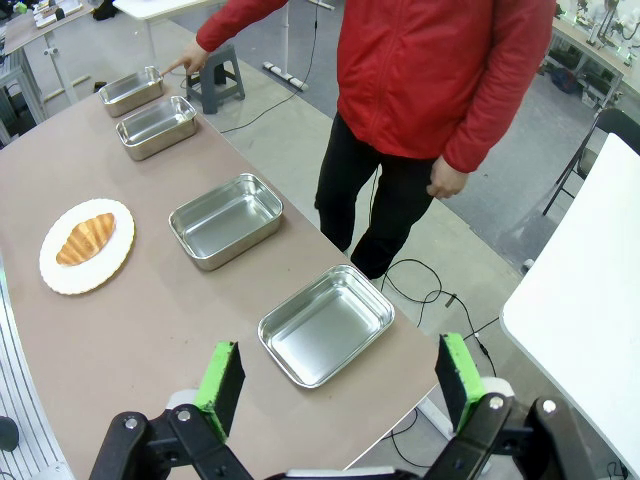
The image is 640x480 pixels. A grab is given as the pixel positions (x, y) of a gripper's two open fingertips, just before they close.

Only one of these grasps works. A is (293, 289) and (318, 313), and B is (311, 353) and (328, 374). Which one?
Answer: A

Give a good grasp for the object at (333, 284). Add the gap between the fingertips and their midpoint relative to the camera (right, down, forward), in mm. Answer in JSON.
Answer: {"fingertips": [[302, 283], [326, 306]], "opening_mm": 56, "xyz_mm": [-10, 76, 572]}

